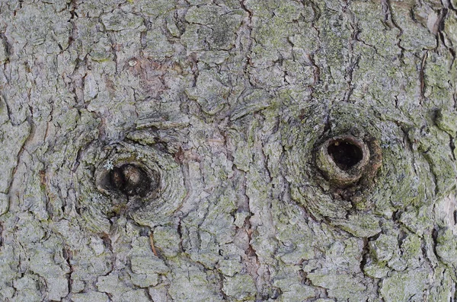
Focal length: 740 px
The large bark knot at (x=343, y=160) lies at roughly 499 millimetres from the camera.
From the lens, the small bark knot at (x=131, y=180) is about 493 millimetres away.
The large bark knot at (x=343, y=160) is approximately 34 millimetres in width.
